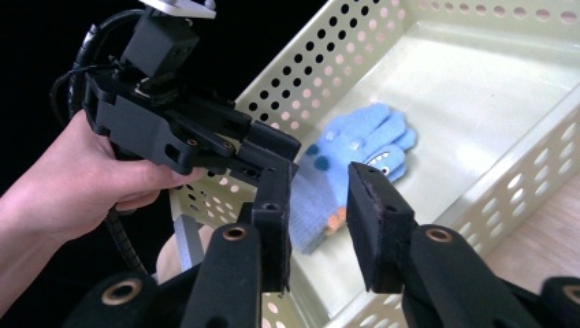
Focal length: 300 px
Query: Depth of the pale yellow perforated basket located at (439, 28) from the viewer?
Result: 27 centimeters
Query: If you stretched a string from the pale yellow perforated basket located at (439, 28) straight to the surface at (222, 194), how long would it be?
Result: 26 centimeters
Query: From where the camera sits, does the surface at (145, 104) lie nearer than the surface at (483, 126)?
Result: yes
